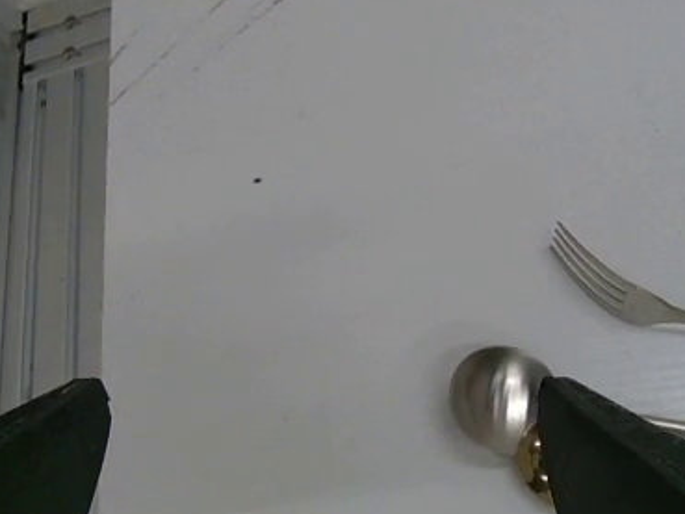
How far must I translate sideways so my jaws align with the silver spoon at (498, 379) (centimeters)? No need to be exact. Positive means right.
+7
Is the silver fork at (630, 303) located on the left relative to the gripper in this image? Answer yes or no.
No.
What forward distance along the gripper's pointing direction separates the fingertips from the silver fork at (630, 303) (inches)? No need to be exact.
5
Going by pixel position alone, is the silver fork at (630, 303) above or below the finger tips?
Above.
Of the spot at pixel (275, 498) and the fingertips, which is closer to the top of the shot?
The fingertips.
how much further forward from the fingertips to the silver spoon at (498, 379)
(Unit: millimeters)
92
